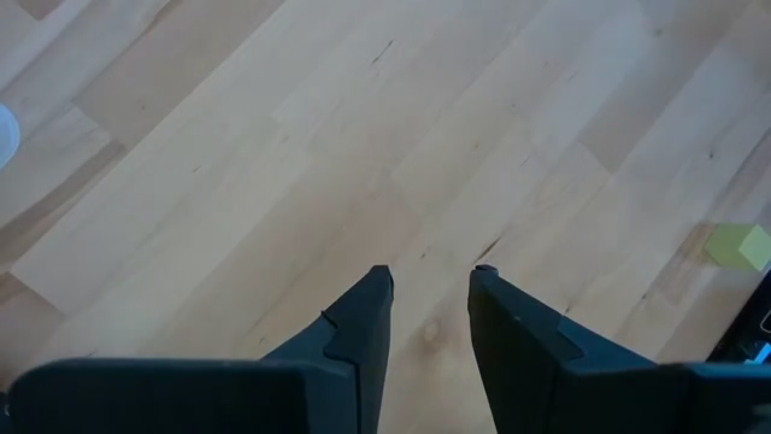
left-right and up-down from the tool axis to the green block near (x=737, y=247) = right by 29.3cm, then down by 8.1cm
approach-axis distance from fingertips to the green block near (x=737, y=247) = 21.3cm
